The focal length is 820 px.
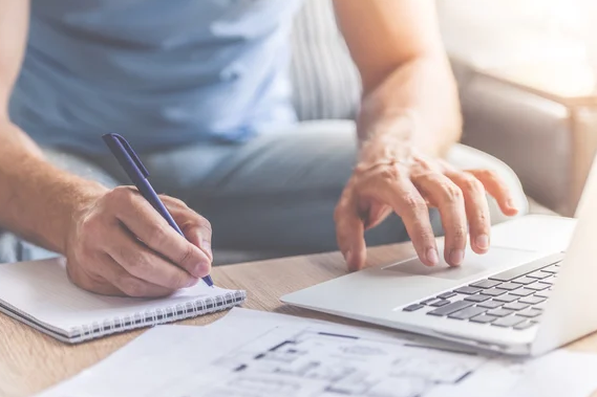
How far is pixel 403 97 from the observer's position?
1.25 meters

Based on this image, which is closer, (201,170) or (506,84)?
(201,170)

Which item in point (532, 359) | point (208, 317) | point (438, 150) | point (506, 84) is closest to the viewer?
point (532, 359)

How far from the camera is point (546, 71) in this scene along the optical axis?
6.50ft

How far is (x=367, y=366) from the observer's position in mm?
526

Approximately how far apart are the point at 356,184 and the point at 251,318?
0.32 m

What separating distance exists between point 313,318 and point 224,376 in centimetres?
14

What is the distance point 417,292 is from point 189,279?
0.19m

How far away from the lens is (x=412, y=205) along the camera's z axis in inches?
31.6

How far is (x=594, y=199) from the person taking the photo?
53 centimetres

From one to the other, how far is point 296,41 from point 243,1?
16 centimetres

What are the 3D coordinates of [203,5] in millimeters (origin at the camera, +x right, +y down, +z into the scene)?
(-151, -305, 1295)

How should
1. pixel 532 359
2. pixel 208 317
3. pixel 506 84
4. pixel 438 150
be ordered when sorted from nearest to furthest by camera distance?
pixel 532 359 < pixel 208 317 < pixel 438 150 < pixel 506 84

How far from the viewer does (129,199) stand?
69cm

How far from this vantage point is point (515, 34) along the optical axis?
6.57 ft

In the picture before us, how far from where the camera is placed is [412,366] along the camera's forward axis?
525 mm

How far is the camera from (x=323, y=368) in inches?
20.6

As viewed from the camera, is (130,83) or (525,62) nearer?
(130,83)

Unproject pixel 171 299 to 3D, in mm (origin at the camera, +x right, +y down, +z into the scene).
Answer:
(-106, 84, 687)

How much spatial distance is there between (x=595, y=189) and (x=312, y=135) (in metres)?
0.90

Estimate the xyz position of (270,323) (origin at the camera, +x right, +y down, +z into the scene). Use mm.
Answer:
(-22, 96, 627)

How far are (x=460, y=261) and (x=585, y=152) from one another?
4.35ft
